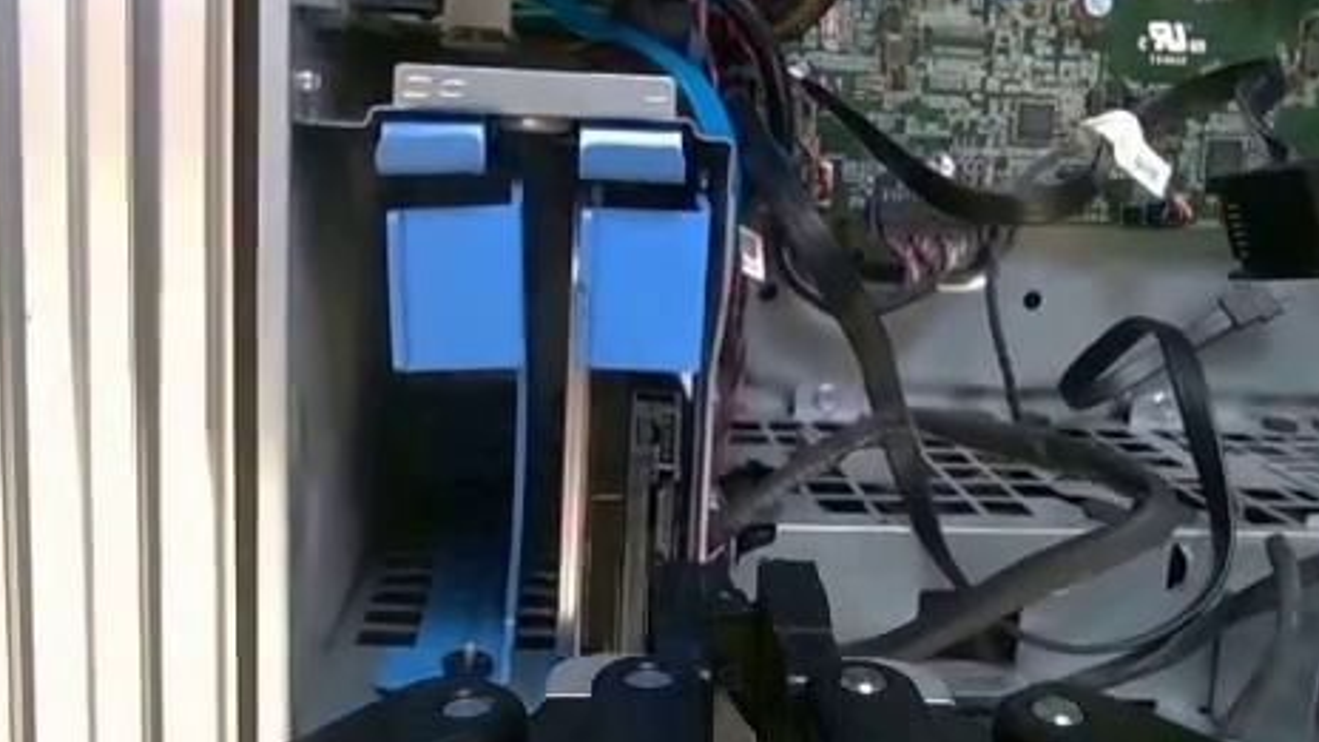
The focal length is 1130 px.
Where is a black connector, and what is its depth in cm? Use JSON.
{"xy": [1291, 226], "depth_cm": 13.4}
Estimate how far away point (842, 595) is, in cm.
25.0
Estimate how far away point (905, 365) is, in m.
0.338
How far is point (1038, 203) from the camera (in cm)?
32.1
